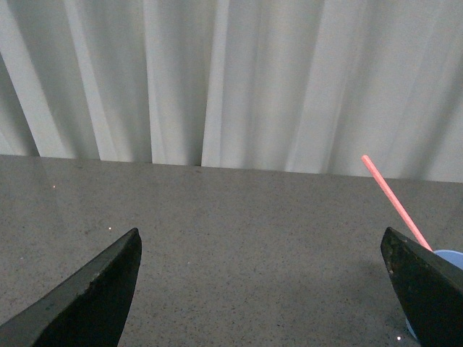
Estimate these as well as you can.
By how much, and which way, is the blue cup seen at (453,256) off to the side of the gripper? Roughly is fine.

Right by 26 centimetres.

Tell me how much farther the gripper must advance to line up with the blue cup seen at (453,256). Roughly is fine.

17 centimetres.

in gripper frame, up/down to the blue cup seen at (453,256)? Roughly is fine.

Down by 19 centimetres.

